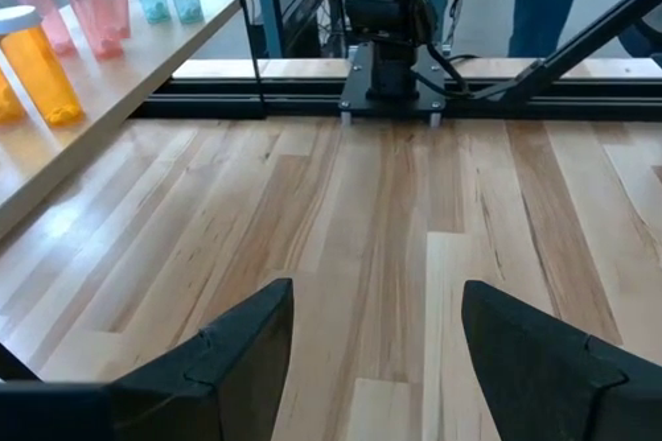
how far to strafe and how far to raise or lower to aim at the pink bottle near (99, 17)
left by 0.197 m, then up by 0.095 m
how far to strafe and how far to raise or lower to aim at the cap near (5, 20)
left by 0.188 m, then up by 0.081 m
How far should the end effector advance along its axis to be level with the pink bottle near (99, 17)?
roughly 0.254 m
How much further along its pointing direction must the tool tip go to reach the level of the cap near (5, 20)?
roughly 0.146 m
